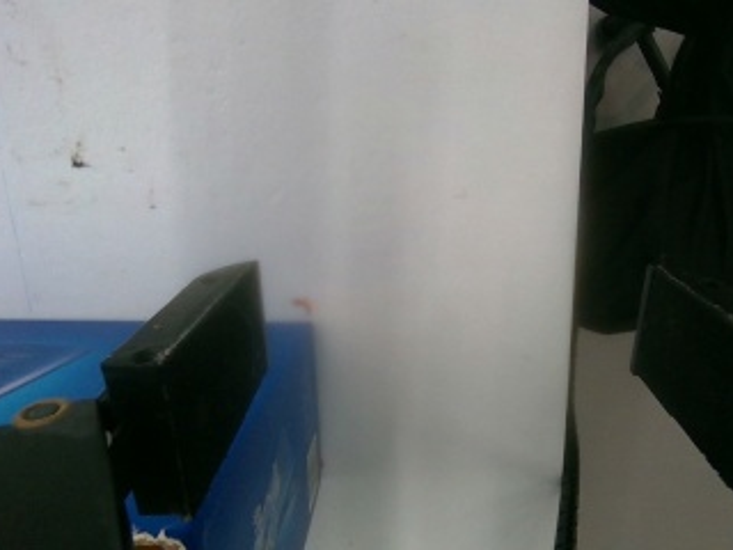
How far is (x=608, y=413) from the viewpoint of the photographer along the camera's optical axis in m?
0.99

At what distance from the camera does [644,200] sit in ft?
1.13

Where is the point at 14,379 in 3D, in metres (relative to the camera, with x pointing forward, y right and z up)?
(0.202, -0.137, -0.041)

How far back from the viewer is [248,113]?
252mm

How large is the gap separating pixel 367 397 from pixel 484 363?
0.07 m

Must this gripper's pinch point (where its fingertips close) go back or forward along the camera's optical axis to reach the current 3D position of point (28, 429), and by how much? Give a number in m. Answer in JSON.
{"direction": "back", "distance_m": 0.046}

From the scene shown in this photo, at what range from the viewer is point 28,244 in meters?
0.28

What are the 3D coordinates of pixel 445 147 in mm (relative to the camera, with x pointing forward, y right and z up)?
(248, 40, 64)

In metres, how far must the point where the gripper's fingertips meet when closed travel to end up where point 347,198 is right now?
0.15

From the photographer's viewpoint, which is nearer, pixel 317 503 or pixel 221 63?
pixel 221 63

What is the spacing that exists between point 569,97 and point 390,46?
91 mm

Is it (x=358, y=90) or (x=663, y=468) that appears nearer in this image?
(x=358, y=90)

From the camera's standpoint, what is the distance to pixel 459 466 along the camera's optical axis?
0.935 ft

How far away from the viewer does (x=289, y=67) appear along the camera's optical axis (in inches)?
9.69

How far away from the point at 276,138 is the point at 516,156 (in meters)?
0.12

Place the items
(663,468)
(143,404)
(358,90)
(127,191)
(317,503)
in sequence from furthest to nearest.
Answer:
1. (663,468)
2. (317,503)
3. (127,191)
4. (358,90)
5. (143,404)

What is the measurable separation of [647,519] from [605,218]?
39.70 inches

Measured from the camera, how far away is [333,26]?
0.789 ft

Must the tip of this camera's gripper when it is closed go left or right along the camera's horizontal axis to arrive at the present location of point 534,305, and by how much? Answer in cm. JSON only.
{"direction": "right", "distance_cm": 7.3}

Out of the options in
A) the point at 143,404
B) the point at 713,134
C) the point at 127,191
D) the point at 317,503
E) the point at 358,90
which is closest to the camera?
the point at 143,404

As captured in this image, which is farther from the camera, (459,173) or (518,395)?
(518,395)

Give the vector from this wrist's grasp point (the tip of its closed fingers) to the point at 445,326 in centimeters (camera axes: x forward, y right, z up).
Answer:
(15.6, 2.6, -2.0)

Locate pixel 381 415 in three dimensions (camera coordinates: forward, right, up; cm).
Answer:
(28.2, 0.9, -8.0)

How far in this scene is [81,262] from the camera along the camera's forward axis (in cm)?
27.7

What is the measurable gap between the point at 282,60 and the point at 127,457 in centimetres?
21.5

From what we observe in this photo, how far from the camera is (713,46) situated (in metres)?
0.34

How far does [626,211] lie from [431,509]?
245 mm
